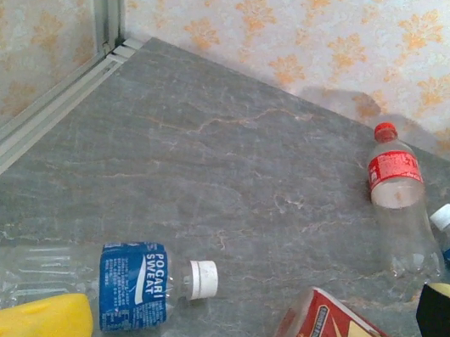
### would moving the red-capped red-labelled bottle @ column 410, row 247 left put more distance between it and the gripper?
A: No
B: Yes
A

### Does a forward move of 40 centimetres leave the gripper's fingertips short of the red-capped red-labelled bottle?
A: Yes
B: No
B

